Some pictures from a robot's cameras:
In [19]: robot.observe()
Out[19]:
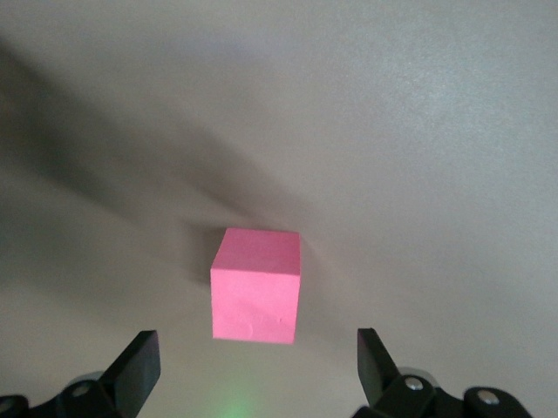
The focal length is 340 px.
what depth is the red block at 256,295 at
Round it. 22 cm
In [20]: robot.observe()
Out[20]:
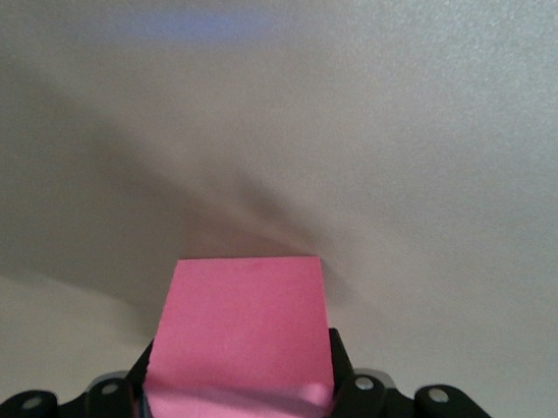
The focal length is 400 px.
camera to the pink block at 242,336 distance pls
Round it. 12 cm
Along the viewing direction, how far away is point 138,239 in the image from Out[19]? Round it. 28 cm
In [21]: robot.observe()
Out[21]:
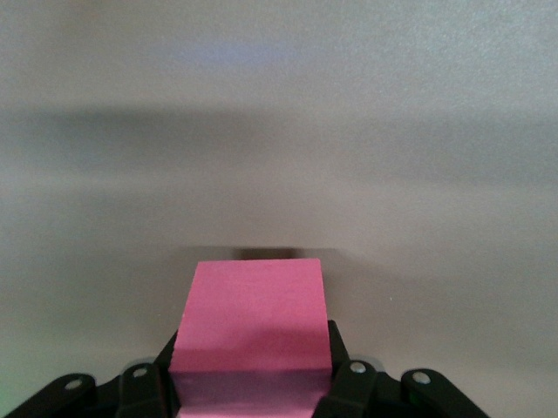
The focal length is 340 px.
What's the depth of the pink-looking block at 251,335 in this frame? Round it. 12 cm
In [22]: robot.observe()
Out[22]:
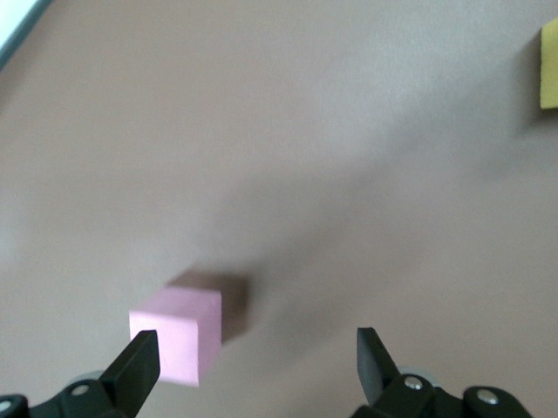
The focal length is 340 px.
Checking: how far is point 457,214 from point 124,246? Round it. 32 cm
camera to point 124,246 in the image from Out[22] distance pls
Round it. 34 cm
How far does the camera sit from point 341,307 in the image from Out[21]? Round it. 20 cm
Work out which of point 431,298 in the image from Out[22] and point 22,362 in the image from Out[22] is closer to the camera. Point 431,298 in the image from Out[22]
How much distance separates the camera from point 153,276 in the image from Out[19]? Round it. 29 cm
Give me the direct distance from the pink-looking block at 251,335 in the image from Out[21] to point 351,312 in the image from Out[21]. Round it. 10 cm
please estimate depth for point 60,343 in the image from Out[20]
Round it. 19 cm
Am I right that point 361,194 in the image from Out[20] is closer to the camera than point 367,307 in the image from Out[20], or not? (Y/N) Y
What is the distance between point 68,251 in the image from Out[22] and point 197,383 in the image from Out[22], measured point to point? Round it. 20 cm
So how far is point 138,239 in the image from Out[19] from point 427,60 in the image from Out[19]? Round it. 25 cm
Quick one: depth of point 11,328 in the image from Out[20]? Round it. 19 cm
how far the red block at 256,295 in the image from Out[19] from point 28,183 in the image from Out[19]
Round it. 20 cm
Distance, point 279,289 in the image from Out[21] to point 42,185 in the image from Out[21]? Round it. 15 cm
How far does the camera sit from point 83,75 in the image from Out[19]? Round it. 23 cm
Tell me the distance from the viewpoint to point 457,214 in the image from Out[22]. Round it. 28 cm
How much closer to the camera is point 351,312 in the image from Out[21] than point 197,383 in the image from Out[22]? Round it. 8 cm
